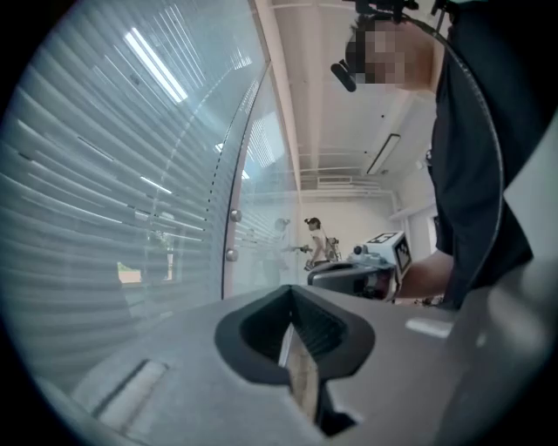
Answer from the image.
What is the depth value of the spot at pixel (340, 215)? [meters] Close to 3.496 m.
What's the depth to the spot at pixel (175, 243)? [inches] It's 7.3 in away.
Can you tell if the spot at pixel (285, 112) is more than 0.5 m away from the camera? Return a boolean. True
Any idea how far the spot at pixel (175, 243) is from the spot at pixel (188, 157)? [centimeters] About 16.2 cm, straight-line.
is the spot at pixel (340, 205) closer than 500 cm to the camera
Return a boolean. True
